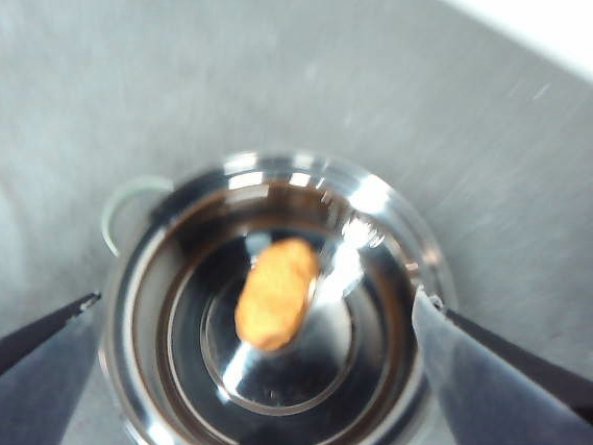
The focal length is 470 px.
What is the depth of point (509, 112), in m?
0.515
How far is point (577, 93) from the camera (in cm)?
51.8
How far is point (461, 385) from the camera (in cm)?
11.0
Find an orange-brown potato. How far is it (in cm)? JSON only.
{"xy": [272, 304], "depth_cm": 34.9}
